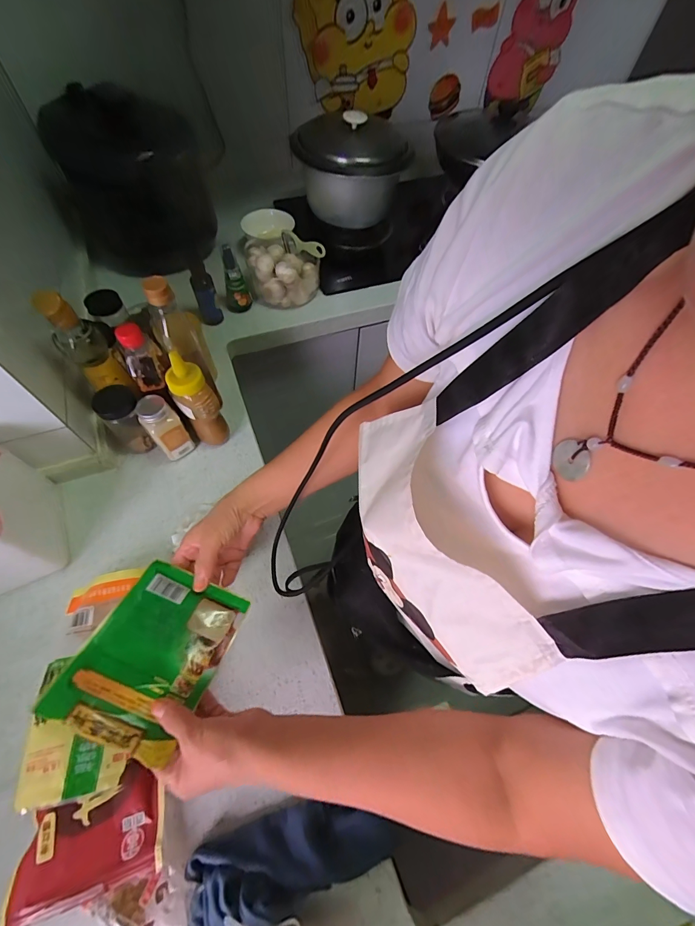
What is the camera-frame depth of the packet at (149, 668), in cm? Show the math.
Opposite edges: (183, 570), (93, 742)
Real size across the line of sight: about 19.4 cm
Apparent size = sqrt((183 - 93)^2 + (742 - 570)^2) = 194 px
Focal length: about 370 px
Depth = focal length * real size / apparent size = 370 * 19.4 / 194 = 37.0 cm
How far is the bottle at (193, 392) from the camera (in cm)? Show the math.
Opposite edges: (169, 352), (225, 443)
Real size across the line of sight: about 17.1 cm
Apparent size = sqrt((225 - 169)^2 + (443 - 352)^2) = 107 px
Depth = focal length * real size / apparent size = 370 * 17.1 / 107 = 59.1 cm
